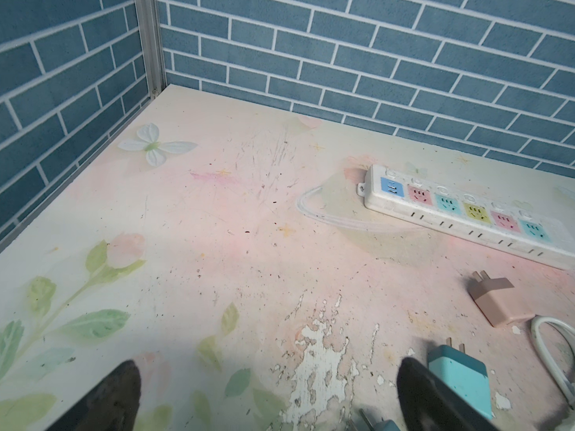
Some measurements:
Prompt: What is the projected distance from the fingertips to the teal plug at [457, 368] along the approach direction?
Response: The teal plug at [457, 368]: 8.7 cm.

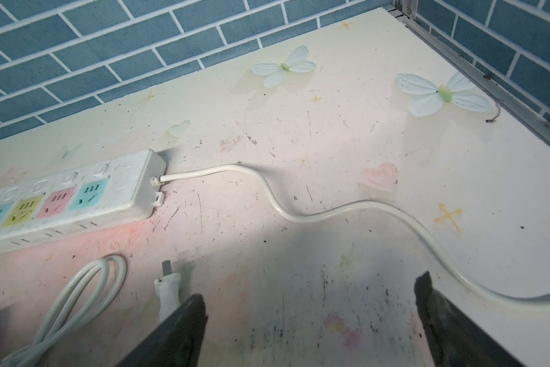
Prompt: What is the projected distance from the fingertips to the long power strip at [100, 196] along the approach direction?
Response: The long power strip at [100, 196]: 15.0 cm.

